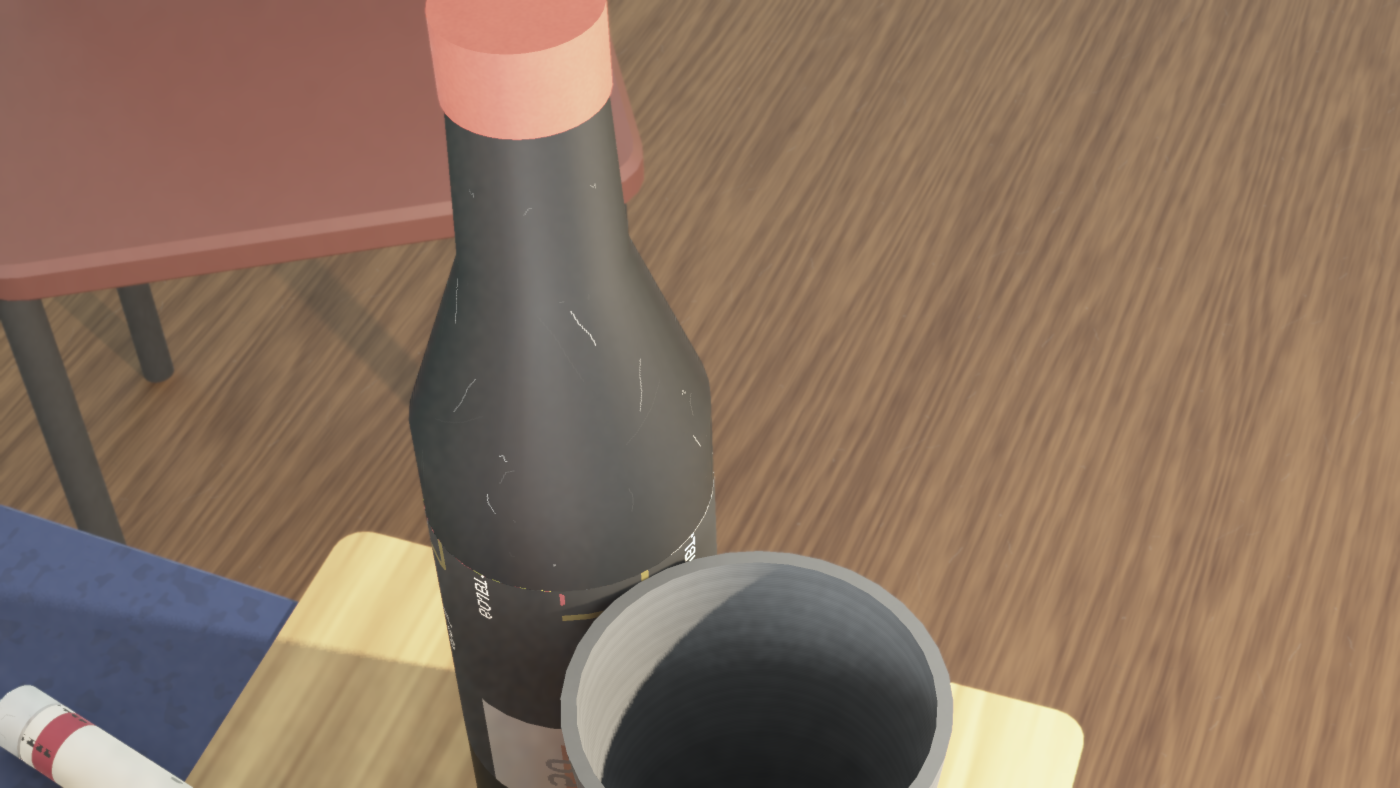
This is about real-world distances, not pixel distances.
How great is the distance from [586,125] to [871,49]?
187.0 cm

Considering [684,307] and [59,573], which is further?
[684,307]

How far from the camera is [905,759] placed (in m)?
0.401

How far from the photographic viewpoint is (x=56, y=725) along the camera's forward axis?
49.5cm

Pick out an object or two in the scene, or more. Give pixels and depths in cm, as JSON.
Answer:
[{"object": "bottle", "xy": [546, 379], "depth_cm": 36.5}]

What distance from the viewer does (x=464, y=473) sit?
1.243 feet

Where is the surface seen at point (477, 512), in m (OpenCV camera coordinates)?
(-0.042, 0.023, 0.382)

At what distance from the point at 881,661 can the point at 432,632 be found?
0.172 metres

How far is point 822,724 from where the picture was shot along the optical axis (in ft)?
1.388

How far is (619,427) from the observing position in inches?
14.68

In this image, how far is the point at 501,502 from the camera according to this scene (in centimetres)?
37.7

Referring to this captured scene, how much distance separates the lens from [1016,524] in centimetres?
167.6

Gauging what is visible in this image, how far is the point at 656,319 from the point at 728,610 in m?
0.067

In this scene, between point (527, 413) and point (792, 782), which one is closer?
point (527, 413)

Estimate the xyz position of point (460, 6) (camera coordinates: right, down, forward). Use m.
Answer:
(-0.040, -0.064, 0.332)

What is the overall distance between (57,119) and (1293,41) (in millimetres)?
1355

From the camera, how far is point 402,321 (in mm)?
1878
